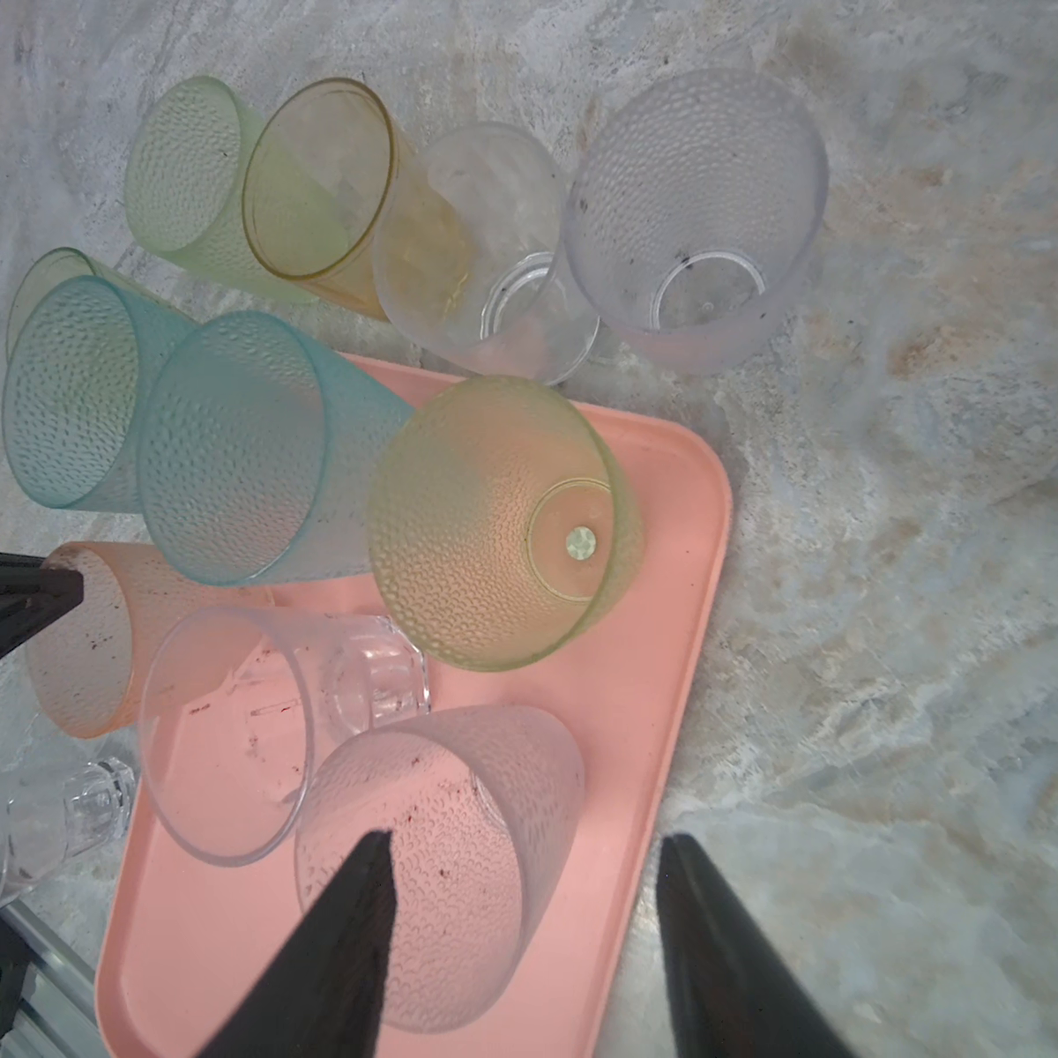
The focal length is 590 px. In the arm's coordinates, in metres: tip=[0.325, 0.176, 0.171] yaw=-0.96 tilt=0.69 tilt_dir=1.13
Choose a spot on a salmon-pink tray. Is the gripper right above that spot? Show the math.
Salmon-pink tray: at (197, 927)
Going straight down, the gripper lands at: (666, 707)
Gap right in the picture ~ -0.258 m
Gap up in the picture ~ -0.126 m
Picture right, in the arm's axes = (cos(yaw), sin(yaw)) = (cos(-0.96), sin(-0.96)) = (0.574, -0.819)
Picture up, in the arm's axes = (-sin(yaw), cos(yaw)) = (0.819, 0.574)
Move = gap right * picture right + gap up * picture up = -0.258 * (0.574, -0.819) + (-0.126) * (0.819, 0.574) = (-0.251, 0.139) m
Target = tip + move = (0.325, 0.176) + (-0.251, 0.139) = (0.074, 0.315) m
Length of the move = sqrt((-0.251)**2 + 0.139**2) = 0.287 m
Lined up (within 0.02 m)? 0.287 >= 0.02, so no
